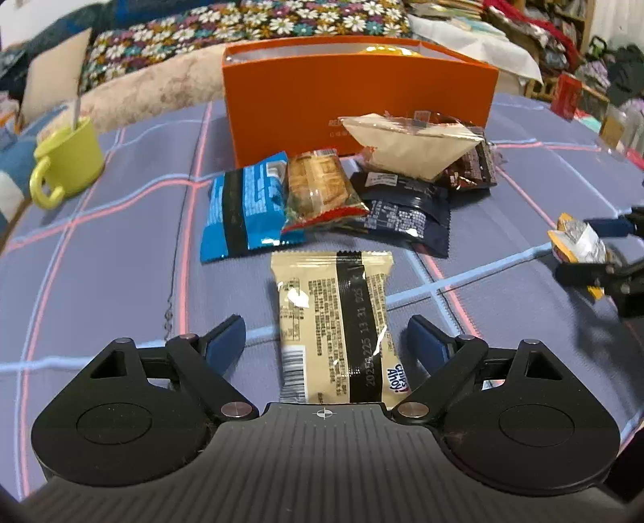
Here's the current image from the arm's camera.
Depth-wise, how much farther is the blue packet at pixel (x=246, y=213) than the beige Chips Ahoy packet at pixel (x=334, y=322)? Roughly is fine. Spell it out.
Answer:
Two inches
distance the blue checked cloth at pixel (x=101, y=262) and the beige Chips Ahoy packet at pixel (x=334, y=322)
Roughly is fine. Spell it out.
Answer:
Eight inches
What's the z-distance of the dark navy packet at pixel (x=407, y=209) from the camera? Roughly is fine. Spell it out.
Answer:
Eight inches
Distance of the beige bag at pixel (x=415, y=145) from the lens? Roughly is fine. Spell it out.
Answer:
Seven inches
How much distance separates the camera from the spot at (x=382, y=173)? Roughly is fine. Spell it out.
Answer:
Nine inches
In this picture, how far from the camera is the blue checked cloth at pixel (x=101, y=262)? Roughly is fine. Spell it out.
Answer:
Eight inches
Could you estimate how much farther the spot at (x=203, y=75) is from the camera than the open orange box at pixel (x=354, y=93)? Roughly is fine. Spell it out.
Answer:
Seventeen inches
